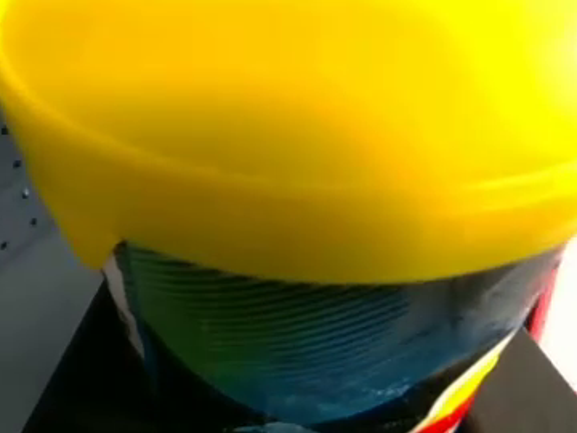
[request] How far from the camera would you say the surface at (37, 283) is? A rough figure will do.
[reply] 30 centimeters.
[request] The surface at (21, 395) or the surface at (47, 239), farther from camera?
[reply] The surface at (47, 239).
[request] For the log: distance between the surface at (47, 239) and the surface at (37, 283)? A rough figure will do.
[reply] 3 centimeters.
